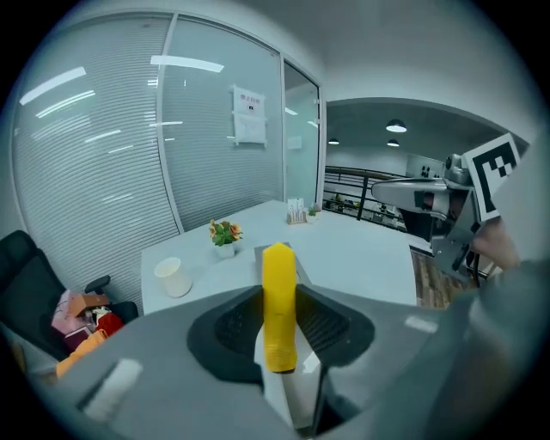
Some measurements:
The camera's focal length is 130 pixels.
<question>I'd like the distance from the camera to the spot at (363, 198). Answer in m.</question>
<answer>1.84 m</answer>
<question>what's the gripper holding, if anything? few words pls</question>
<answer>a long yellow object</answer>
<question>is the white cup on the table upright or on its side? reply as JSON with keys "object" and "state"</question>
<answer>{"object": "white cup", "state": "upright"}</answer>
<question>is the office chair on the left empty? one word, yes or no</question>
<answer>No</answer>
